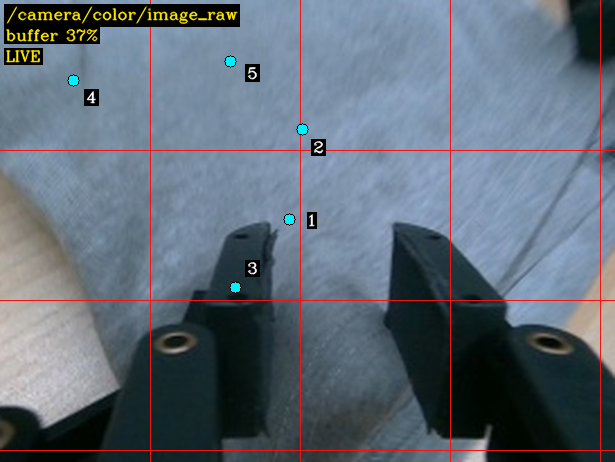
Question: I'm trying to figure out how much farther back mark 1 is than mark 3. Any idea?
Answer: 0.064m.

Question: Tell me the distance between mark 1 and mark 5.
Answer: 0.066m.

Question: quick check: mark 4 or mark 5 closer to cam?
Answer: Mark 4.

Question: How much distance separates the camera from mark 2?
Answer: 0.165m.

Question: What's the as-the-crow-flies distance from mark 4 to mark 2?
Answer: 0.074m.

